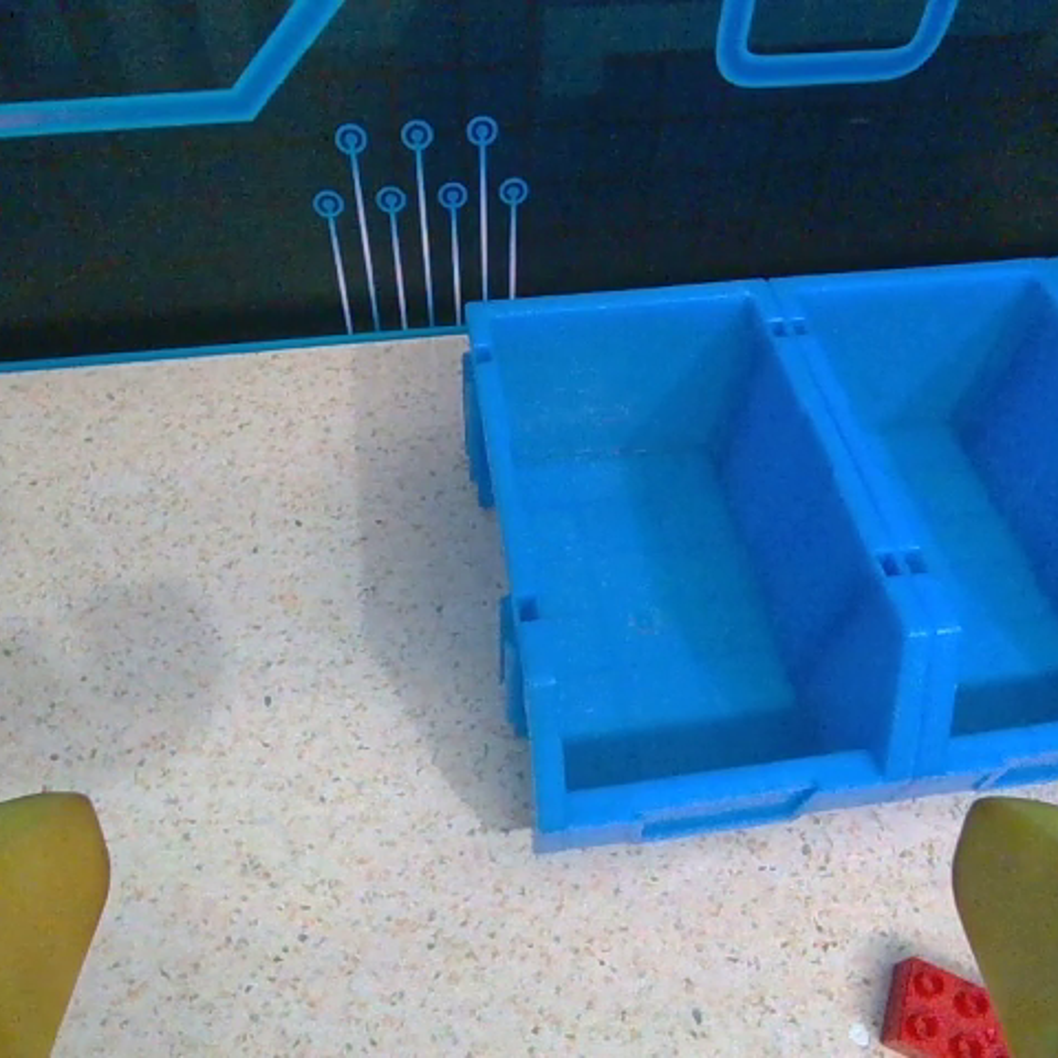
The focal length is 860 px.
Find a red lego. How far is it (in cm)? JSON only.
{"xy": [937, 1012], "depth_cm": 32.3}
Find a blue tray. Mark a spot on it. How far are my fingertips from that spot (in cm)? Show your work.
Where the fingertips would meet: at (525, 842), depth ≈ 9.3 cm
Blue tray: at (858, 538), depth ≈ 34.0 cm
Ahead = object depth − fingertip depth = 34.0 − 9.3 = 24.7 cm
Right of the fingertips ≈ 13.6 cm
Down from the fingertips ≈ -3.0 cm
Straight-line distance = √(ahead² + right² + down²) = √(24.7² + 13.6² + (-3.0)²) = 28.4 cm
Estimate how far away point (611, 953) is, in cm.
35.1
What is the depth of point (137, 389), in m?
0.53
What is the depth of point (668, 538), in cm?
46.7
